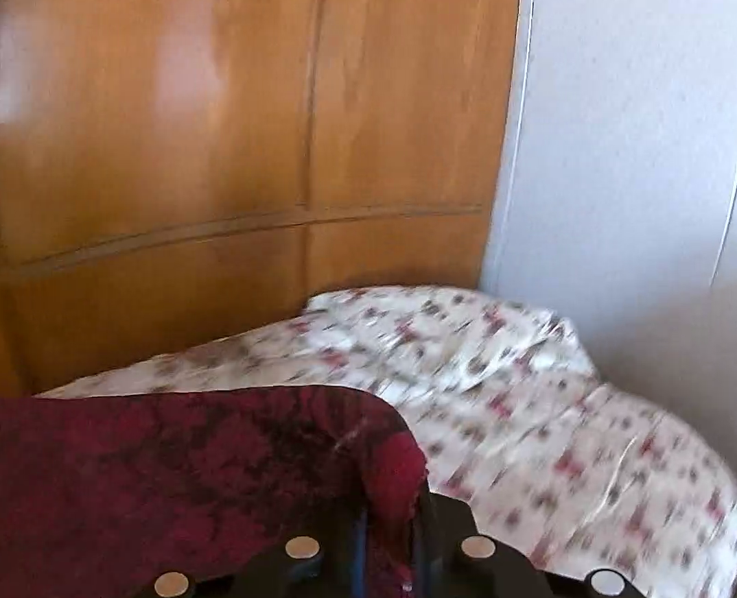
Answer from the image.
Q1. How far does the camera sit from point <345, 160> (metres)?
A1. 0.526 metres

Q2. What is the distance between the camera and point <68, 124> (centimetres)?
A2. 31.7 centimetres

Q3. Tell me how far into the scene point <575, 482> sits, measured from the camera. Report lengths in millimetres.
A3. 319 millimetres

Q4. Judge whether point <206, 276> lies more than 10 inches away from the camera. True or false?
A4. true

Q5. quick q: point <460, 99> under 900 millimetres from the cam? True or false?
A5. true

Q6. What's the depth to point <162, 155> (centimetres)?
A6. 39.3 centimetres

